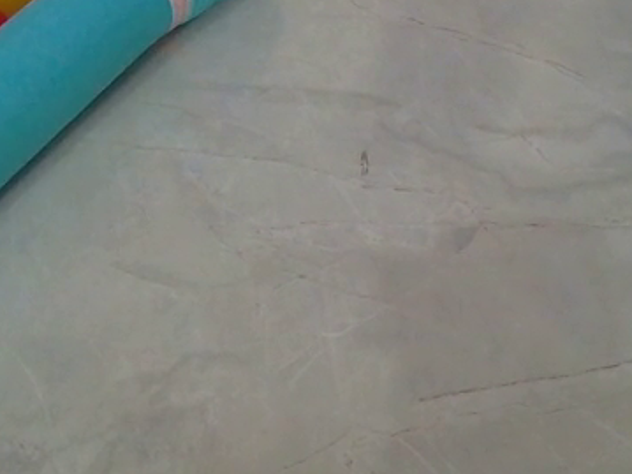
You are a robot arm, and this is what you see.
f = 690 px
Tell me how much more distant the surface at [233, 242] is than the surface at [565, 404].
by 40 millimeters

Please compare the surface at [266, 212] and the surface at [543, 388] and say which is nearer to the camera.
Pretty sure it's the surface at [543, 388].

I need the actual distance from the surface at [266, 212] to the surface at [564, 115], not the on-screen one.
It's about 102 millimeters.

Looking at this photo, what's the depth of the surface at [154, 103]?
The surface at [154, 103] sits about 240 millimeters away.

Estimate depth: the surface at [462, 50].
Somewhere near 249 millimeters.

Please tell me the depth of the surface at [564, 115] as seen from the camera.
223 millimeters or so.

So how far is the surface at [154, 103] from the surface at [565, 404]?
Estimated: 164 millimeters.

